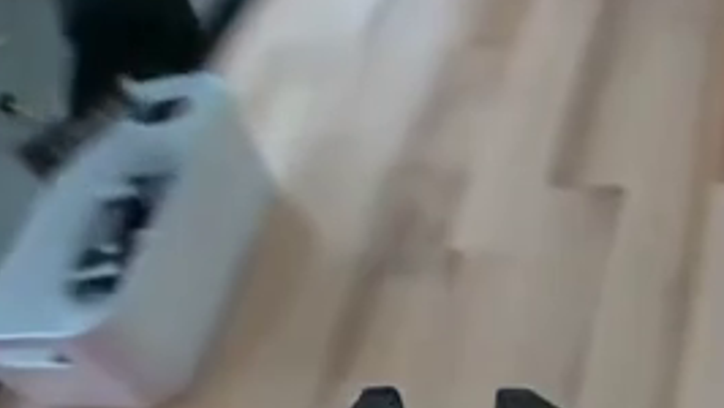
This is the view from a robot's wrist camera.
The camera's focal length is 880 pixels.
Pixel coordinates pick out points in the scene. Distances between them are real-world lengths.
### What's the distance between pixel (9, 314) and pixel (93, 327)? A rough figure will do. Reply in plain English.
The segment joining pixel (9, 314) and pixel (93, 327) has a length of 134mm.

### Estimate how far pixel (393, 322) lies from pixel (145, 224) in the physical scene. A rough figure will do. Reply in plain English.
A string stretched from pixel (145, 224) to pixel (393, 322) would measure 206mm.

### camera to pixel (9, 314) distance pls
A rough figure will do. Reply in plain English.
Along the camera's viewing axis, pixel (9, 314) is 524mm out.

### Taking depth into account, what's the distance between pixel (262, 44) and pixel (14, 23)? A rough figure will do. Reply in plain English.
Taking depth into account, pixel (262, 44) and pixel (14, 23) are 3002mm apart.

### Which is nearer to the camera, would you say: pixel (619, 257) or pixel (145, 224)? Reply in plain English.
Of pixel (145, 224) and pixel (619, 257), the one nearer the lens is pixel (619, 257).

### From the camera, how far is pixel (393, 322)? A rough figure will do. Reply in plain English.
The camera sees pixel (393, 322) at a depth of 454mm.

### So is pixel (93, 327) further from the camera than 900mm, would you say?
no

### What is the depth value of pixel (14, 23)? A rough figure will do. Reply in plain English.
From the lens, pixel (14, 23) is about 3389mm away.

